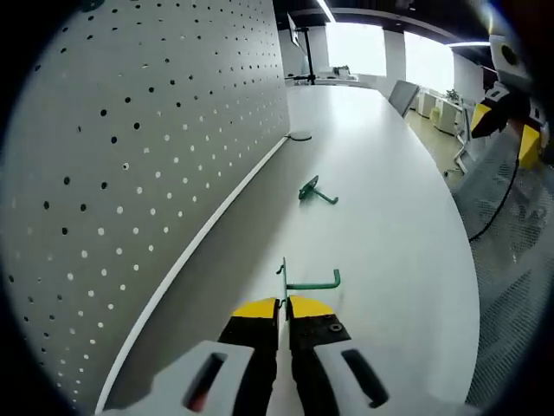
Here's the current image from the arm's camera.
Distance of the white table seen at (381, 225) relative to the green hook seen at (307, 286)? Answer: Approximately 12.4cm.
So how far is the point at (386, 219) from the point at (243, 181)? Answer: Approximately 21.4cm.
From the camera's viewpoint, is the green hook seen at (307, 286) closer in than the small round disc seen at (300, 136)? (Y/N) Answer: Y.
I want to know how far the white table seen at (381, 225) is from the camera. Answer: Approximately 19.3cm.
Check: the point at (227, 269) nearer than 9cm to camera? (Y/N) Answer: N.
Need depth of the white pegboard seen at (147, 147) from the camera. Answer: Approximately 12.3cm.
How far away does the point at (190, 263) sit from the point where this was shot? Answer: Approximately 18.7cm.
